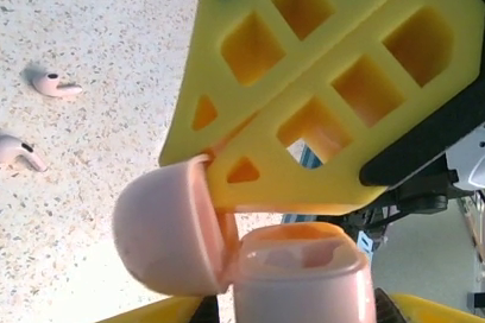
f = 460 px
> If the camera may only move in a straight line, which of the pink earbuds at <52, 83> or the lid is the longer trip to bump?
the pink earbuds
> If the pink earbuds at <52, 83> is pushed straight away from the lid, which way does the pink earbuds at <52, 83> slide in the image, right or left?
left
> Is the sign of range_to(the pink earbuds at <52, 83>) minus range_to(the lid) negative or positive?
positive
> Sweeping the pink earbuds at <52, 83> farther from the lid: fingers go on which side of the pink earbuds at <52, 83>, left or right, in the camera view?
right
